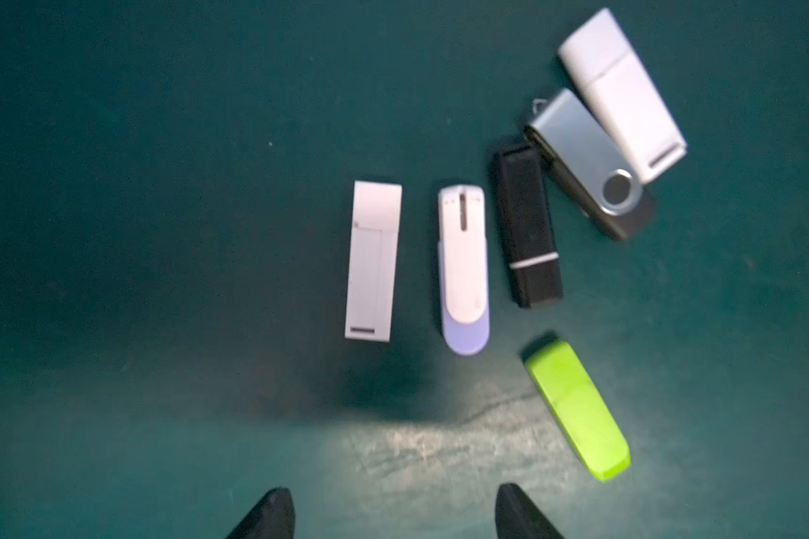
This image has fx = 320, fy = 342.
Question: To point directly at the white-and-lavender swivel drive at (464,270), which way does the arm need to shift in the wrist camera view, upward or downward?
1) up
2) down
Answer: 1) up

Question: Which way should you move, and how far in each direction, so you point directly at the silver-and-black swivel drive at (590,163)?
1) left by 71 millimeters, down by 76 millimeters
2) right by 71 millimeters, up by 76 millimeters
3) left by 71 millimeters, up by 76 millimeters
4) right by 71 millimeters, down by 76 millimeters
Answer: 2) right by 71 millimeters, up by 76 millimeters

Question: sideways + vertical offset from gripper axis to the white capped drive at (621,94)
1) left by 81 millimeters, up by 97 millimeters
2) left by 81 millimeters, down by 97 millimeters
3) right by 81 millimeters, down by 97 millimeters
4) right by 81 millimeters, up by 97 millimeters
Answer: 4) right by 81 millimeters, up by 97 millimeters

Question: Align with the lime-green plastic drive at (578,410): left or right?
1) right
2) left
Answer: 1) right

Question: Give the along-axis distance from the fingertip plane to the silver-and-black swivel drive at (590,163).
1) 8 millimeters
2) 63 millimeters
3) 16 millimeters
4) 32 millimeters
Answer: 2) 63 millimeters

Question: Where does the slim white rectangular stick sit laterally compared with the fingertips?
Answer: left by 9 millimeters

